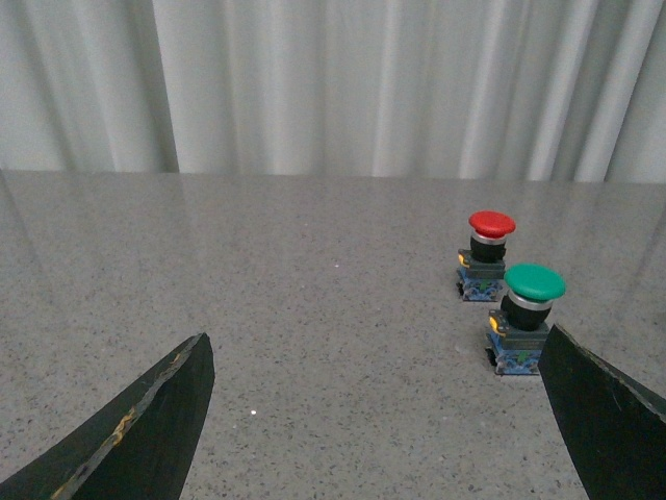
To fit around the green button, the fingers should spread 36 mm.
